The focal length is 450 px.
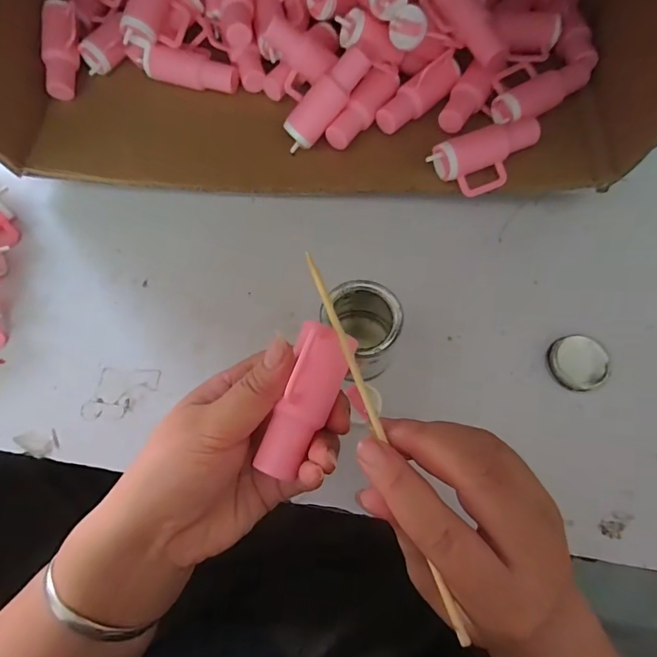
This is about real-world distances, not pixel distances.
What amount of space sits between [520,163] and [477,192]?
5.7 cm

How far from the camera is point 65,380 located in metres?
0.334

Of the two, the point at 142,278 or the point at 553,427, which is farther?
the point at 142,278

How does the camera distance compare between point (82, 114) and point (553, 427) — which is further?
point (82, 114)

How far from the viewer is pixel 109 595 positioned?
0.214 meters

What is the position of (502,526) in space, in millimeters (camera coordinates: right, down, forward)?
(65, 74, 167)

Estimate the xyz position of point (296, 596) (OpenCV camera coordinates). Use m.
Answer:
(-0.025, 0.210, 0.352)

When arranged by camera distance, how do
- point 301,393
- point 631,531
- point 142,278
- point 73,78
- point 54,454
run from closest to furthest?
point 301,393
point 631,531
point 54,454
point 142,278
point 73,78

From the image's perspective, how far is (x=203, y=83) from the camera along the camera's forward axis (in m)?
0.410

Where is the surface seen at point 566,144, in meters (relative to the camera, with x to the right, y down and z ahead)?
(0.195, -0.151, 0.369)

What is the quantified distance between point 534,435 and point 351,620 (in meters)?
0.190

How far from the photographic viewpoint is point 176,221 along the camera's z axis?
14.71 inches

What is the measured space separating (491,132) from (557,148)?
0.063 meters

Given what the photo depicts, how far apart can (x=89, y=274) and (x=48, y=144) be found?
131 mm

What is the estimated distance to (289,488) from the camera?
233 mm

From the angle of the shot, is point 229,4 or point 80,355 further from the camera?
point 229,4

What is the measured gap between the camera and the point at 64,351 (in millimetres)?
342

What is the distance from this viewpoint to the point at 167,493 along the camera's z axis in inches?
8.04

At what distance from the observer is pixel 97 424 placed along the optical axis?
12.73 inches

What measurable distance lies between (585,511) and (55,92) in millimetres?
533

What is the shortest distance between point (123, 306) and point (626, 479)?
1.250 feet

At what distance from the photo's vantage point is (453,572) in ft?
0.533

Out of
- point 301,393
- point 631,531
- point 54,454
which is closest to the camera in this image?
point 301,393
